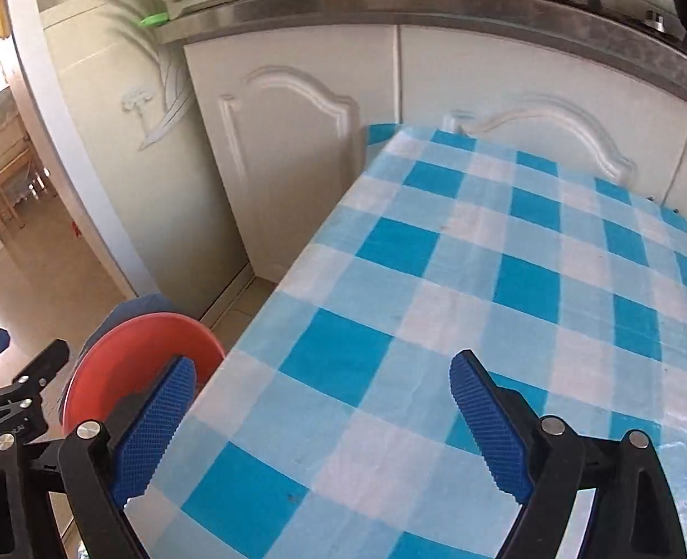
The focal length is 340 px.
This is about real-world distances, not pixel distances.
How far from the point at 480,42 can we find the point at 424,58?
77 millimetres

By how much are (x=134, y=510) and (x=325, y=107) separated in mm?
530

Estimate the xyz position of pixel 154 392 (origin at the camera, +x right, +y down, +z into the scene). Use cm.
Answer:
(-5.3, 3.3, 8.3)

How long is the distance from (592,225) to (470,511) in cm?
29.9

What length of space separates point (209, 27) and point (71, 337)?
3.834 feet

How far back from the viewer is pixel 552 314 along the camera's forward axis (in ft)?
0.742

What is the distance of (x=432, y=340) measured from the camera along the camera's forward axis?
0.223m

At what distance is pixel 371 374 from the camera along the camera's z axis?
8.25 inches

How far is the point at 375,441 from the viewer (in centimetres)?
18.1

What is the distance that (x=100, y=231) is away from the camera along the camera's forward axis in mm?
516

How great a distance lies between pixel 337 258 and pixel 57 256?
1.780 m

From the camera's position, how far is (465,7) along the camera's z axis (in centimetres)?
26.8

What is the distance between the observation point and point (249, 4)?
1.168 ft

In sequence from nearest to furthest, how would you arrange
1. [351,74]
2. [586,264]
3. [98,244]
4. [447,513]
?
[447,513] < [586,264] < [351,74] < [98,244]

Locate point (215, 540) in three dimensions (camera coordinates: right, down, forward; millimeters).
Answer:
(-69, 148, 140)

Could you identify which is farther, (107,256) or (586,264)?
(107,256)

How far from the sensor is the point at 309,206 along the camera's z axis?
2.118ft

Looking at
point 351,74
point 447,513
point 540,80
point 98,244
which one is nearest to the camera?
point 447,513

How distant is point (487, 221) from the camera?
297 millimetres

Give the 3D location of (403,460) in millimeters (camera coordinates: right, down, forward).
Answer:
(35, 102, 172)

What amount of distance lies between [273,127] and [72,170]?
1.202ft

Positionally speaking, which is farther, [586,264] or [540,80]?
[540,80]
